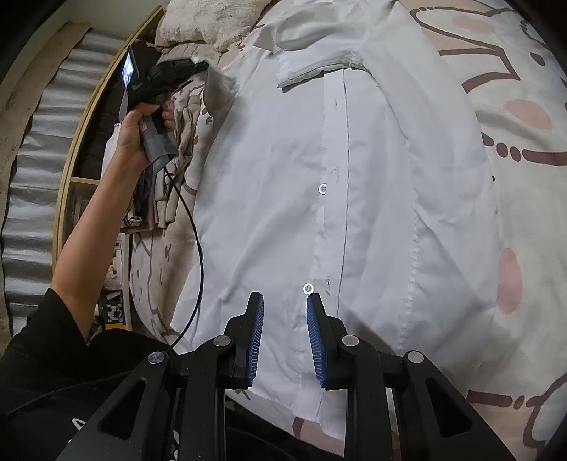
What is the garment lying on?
A patterned bed cover

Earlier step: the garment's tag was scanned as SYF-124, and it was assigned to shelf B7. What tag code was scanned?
SYF-124

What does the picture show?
A white button-up garment lies spread on a patterned bed cover, with black gripper jaws in the foreground and a person's arm holding a dark device with a cable at the left.

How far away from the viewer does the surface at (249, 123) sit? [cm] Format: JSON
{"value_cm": 28.9}

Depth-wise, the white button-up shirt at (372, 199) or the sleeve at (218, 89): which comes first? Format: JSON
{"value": "white button-up shirt"}

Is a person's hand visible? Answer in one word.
Yes

